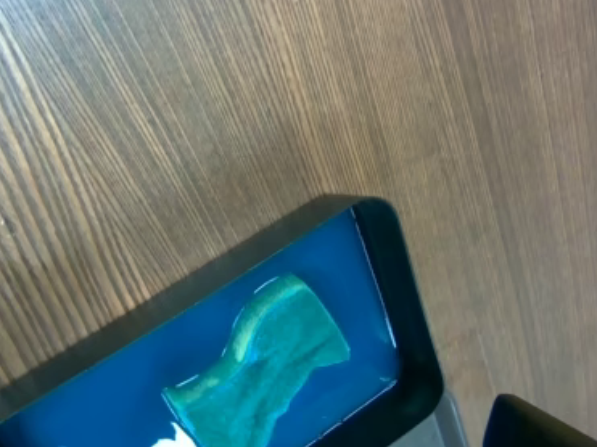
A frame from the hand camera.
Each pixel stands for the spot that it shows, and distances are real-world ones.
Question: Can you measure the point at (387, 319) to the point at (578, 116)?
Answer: Looks like 22 cm.

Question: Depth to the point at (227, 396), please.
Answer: Around 31 cm.

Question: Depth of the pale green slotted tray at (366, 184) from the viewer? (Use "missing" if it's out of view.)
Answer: missing

